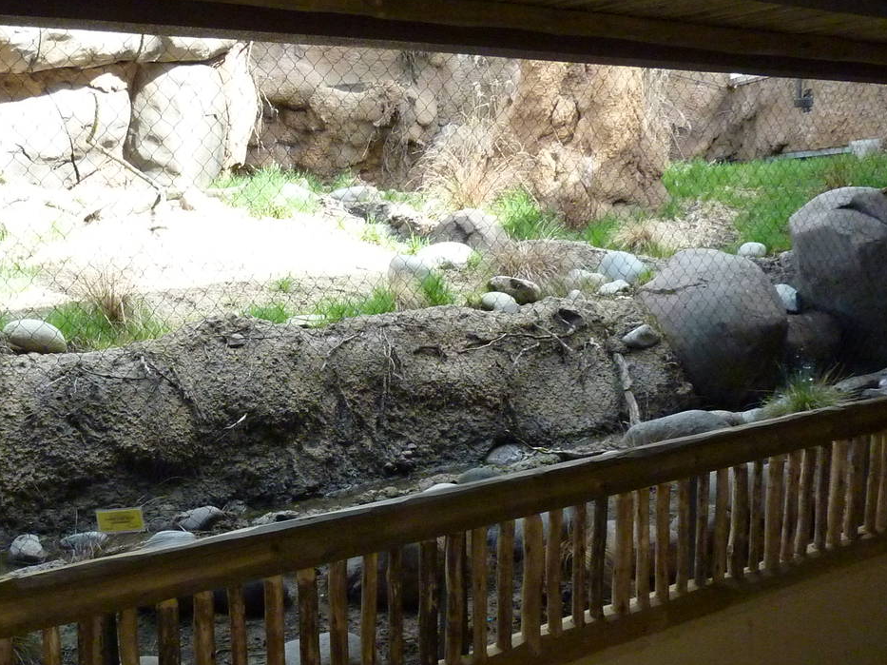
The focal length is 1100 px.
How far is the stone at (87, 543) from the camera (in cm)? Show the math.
Opposite edges: (60, 547), (109, 538)
True size ≈ 18.5 cm
Size in pixels = √((109 − 60)² + (547 − 538)²) = 50 px
Distance = focal length × true size / size in pixels = 1100 × 18.5 / 50 = 407.0 cm
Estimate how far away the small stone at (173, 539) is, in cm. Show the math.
Opposite edges: (143, 542), (196, 536)
True size ≈ 23.1 cm
Size in pixels = √((196 − 143)² + (542 − 536)²) = 53 px
Distance = focal length × true size / size in pixels = 1100 × 23.1 / 53 = 479.4 cm
